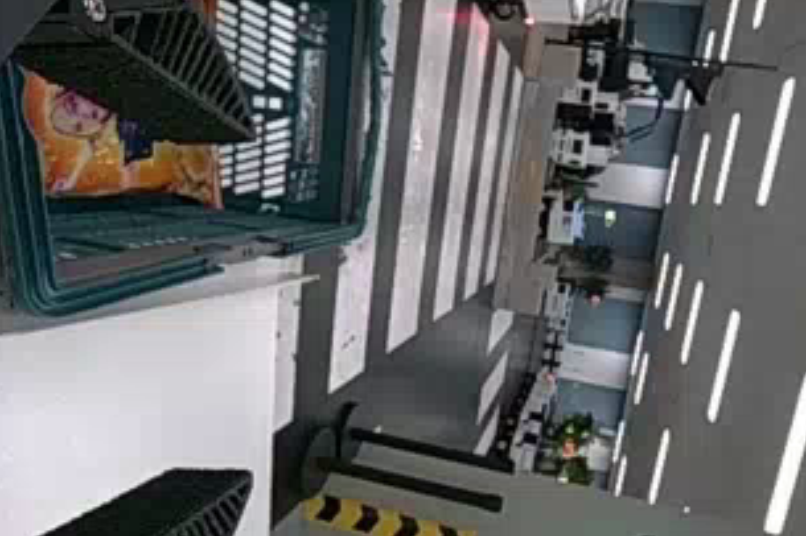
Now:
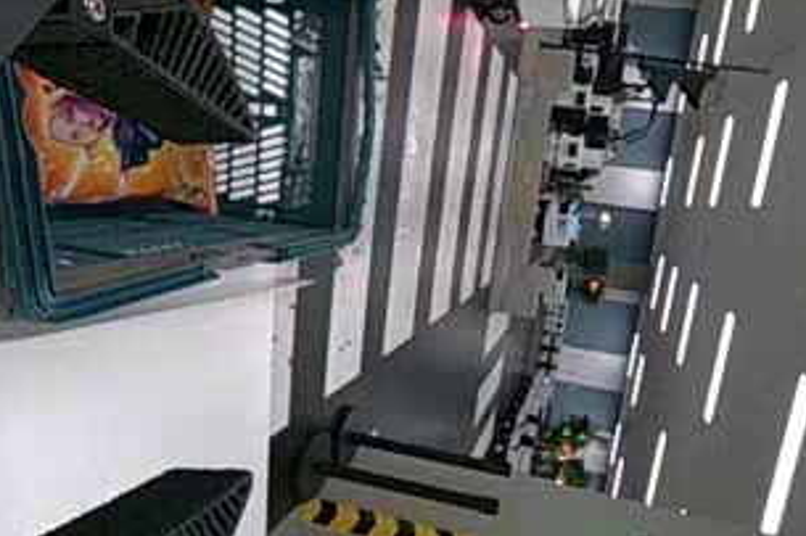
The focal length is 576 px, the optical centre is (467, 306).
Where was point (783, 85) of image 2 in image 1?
[790, 83]
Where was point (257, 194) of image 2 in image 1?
[262, 188]
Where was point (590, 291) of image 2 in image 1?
[594, 289]
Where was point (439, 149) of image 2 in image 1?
[444, 145]
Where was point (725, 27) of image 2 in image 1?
[732, 24]
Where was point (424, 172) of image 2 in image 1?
[429, 169]
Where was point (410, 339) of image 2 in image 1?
[414, 336]
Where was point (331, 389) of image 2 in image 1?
[335, 385]
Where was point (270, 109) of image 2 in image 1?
[276, 102]
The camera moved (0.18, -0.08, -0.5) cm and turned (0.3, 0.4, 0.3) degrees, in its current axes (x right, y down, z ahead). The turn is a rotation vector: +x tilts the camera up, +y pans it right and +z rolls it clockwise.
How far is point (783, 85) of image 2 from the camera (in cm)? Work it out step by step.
In image 1: (790, 83)
Lens distortion: small
Corrected for the turn = (790, 83) rotated by (-0.3, -0.4, -0.3) degrees = (783, 86)
Parallax in y = 86 − 85 = 1 px, too small to triangulate
Depth ≈ 556.7 cm
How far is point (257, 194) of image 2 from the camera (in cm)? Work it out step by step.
In image 1: (262, 188)
Lens distortion: small
Corrected for the turn = (262, 188) rotated by (-0.3, -0.4, -0.3) degrees = (257, 192)
Parallax in y = 192 − 194 = -2 px, too small to triangulate
Depth ≈ 48.3 cm
